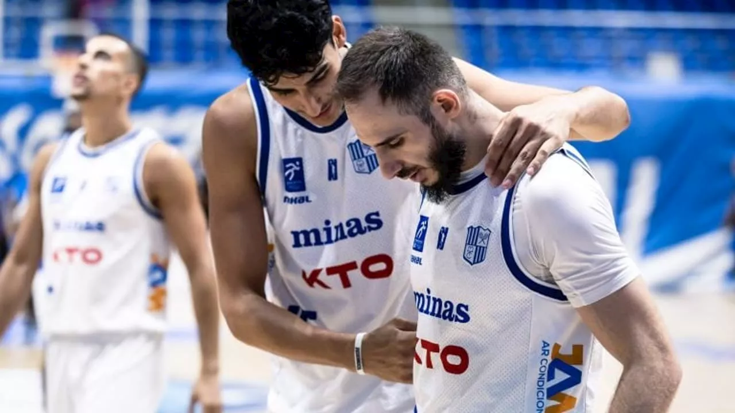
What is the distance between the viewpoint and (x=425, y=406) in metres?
5.12

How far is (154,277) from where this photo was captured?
971 cm

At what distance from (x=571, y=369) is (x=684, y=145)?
779 inches

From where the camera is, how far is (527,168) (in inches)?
180

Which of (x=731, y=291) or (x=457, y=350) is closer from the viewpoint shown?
(x=457, y=350)

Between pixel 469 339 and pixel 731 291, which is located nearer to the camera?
pixel 469 339

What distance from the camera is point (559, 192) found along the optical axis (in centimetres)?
439

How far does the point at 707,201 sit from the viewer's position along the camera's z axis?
24.7 m

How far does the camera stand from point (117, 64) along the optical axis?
1070 centimetres

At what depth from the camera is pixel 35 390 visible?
14809 mm

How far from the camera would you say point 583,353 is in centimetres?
478

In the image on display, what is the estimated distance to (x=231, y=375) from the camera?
1634 cm

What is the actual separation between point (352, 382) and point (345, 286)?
1.04ft

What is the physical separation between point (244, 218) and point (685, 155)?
1860cm

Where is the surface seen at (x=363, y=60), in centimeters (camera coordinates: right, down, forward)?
(-1, -33, 476)

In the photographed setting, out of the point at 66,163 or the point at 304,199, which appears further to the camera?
the point at 66,163

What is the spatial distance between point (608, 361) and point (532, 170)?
6746 millimetres

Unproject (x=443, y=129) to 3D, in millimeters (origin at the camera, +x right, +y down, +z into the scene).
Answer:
(169, -171, 4714)

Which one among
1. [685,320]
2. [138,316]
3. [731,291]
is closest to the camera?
[138,316]

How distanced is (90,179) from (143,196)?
287 millimetres

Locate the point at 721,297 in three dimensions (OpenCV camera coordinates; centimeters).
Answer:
(404, 105, 2425)

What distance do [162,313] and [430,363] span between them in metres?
4.79

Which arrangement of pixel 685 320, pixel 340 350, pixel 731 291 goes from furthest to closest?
pixel 731 291 → pixel 685 320 → pixel 340 350
